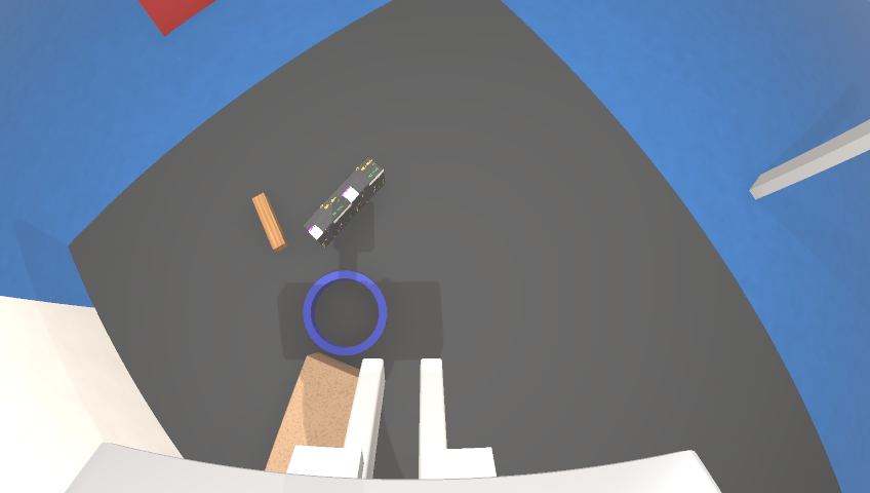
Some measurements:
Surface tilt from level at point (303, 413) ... 0°
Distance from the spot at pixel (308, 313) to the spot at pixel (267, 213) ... 12.9 cm
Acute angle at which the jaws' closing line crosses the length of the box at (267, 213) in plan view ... 63°
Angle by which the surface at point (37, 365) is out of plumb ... 0°
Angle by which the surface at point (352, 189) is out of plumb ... 89°
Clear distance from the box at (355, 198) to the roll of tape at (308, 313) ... 3.4 cm
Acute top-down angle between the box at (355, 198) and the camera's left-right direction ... 49°
